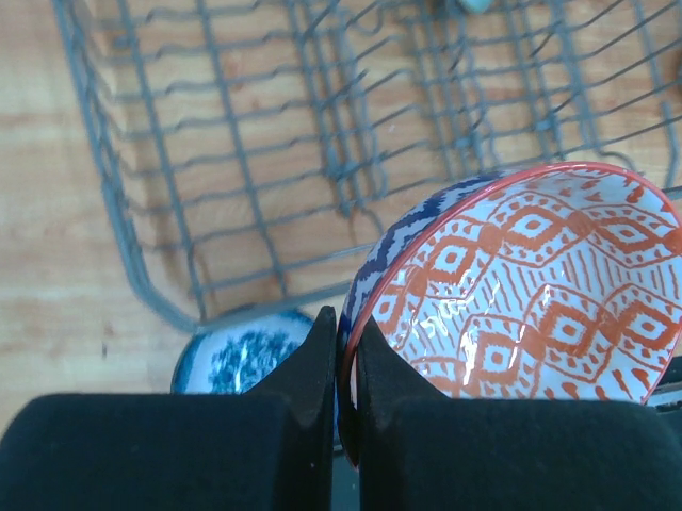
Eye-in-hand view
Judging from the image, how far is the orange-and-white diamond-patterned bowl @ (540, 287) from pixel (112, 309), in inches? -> 11.8
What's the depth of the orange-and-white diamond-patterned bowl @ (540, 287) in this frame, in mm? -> 171
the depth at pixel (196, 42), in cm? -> 36.4
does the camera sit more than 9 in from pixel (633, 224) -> No.
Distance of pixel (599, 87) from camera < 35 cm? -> No.
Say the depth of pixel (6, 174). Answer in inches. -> 13.1
